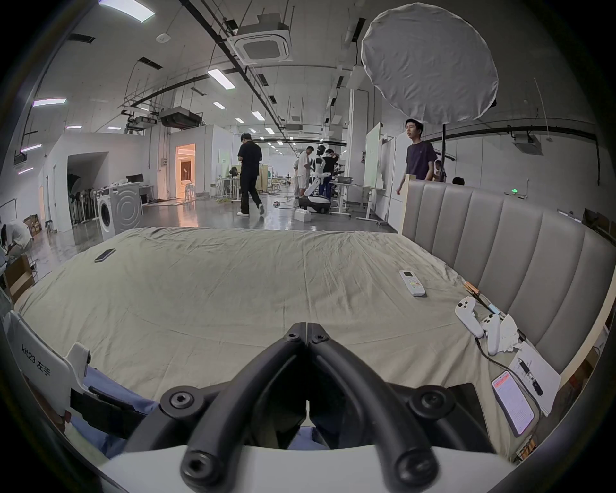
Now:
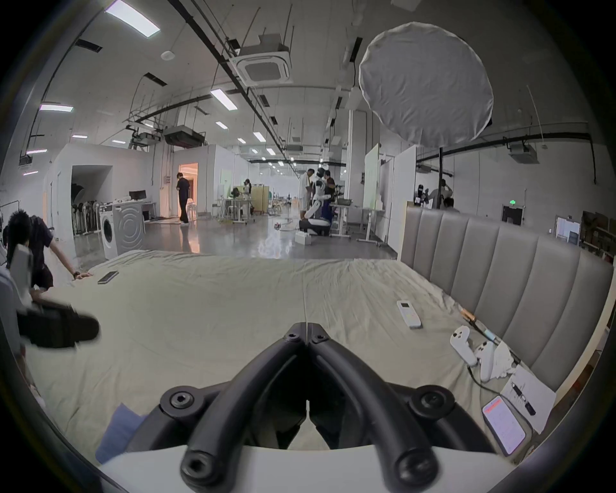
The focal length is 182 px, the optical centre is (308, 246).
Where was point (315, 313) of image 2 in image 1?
[316, 279]
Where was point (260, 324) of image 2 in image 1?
[259, 290]
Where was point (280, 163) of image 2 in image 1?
[279, 142]
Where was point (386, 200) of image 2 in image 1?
[387, 179]
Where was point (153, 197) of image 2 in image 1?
[151, 180]
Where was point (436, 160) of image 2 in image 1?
[439, 143]
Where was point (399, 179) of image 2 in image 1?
[400, 160]
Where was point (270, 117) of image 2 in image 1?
[269, 96]
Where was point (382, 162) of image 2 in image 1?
[383, 141]
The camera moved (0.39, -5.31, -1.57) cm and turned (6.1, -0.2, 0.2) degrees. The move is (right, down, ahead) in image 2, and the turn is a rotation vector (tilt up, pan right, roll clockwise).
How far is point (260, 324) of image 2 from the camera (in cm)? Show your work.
Match in image 1: (259, 290)
Lens distortion: too large to triangulate
Depth ≈ 47.1 cm
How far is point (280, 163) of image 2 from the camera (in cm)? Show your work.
Match in image 1: (279, 142)
Lens distortion: too large to triangulate
Depth ≈ 666.1 cm
